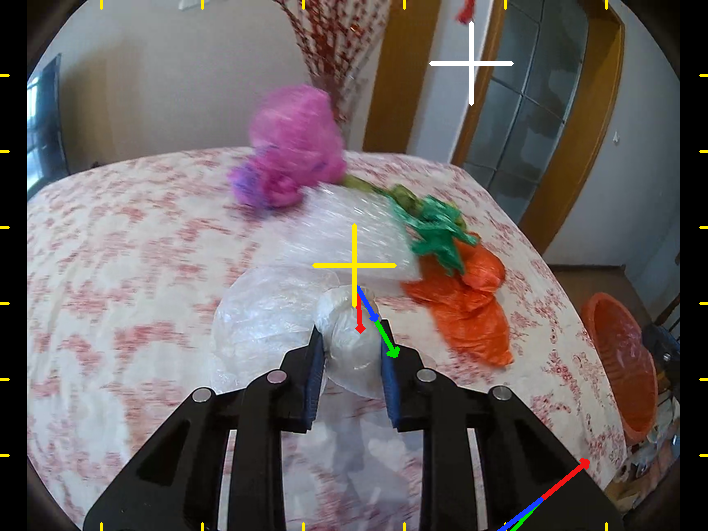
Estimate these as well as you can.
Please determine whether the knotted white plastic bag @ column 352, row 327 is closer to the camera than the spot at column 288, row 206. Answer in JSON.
{"answer": true}

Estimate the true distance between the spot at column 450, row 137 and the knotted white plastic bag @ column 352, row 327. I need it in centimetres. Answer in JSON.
{"answer_cm": 95.9}

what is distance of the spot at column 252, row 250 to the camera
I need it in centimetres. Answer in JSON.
{"answer_cm": 21.4}

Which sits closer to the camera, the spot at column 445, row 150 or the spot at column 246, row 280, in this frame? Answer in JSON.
{"answer": "spot at column 246, row 280"}

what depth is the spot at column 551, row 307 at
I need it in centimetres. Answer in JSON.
{"answer_cm": 22.4}

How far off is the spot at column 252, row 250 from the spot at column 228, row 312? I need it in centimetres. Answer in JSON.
{"answer_cm": 9.5}

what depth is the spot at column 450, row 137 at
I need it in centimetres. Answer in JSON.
{"answer_cm": 82.2}

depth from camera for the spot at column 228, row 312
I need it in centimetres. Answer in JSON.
{"answer_cm": 13.1}

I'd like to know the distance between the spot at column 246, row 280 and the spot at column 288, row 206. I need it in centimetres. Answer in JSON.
{"answer_cm": 14.8}

